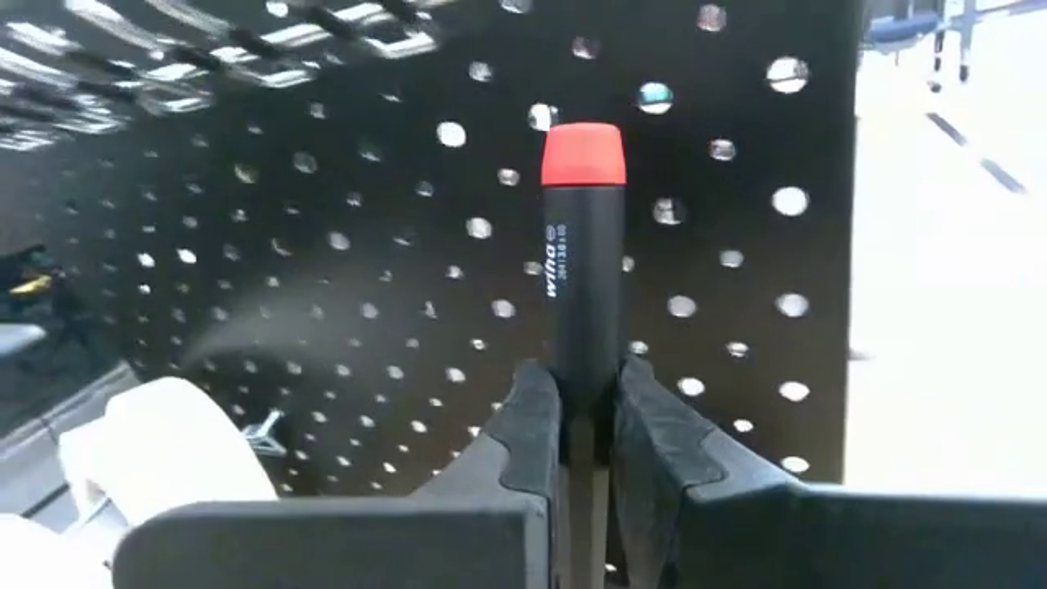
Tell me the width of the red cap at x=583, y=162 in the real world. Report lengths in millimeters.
14 millimeters
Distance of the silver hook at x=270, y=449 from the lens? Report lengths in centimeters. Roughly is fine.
24 centimeters
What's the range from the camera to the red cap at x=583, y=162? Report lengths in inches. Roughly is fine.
4 inches
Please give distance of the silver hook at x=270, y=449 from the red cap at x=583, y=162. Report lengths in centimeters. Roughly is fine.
21 centimeters
